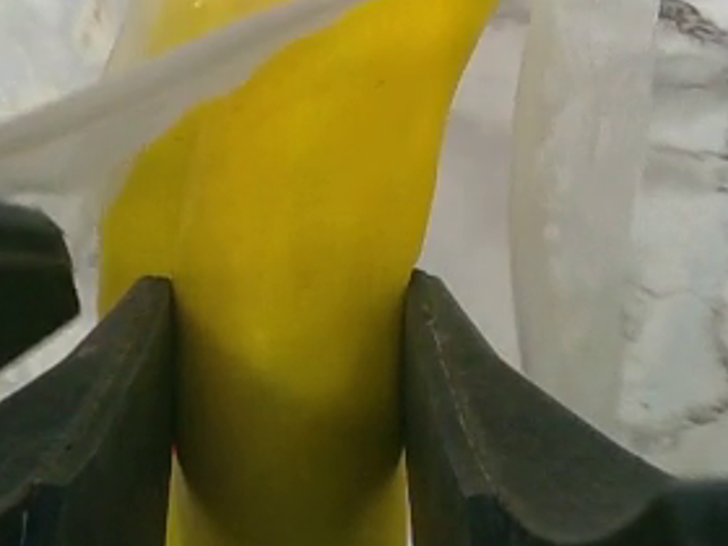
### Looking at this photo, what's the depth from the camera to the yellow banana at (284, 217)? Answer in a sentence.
The distance from the camera to the yellow banana at (284, 217) is 12.6 centimeters.

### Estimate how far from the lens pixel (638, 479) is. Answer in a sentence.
The estimated depth of pixel (638, 479) from the camera is 8.0 centimeters.

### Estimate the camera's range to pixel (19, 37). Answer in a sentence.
Along the camera's viewing axis, pixel (19, 37) is 37.2 centimeters out.

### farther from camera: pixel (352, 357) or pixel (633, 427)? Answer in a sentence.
Checking pixel (352, 357) against pixel (633, 427), the farther from the camera turns out to be pixel (633, 427).

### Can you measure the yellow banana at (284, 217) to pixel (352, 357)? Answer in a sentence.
Between the yellow banana at (284, 217) and pixel (352, 357), the distance is 2.0 centimeters.

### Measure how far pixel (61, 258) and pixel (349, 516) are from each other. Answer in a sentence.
The distance of pixel (61, 258) from pixel (349, 516) is about 5.4 centimeters.

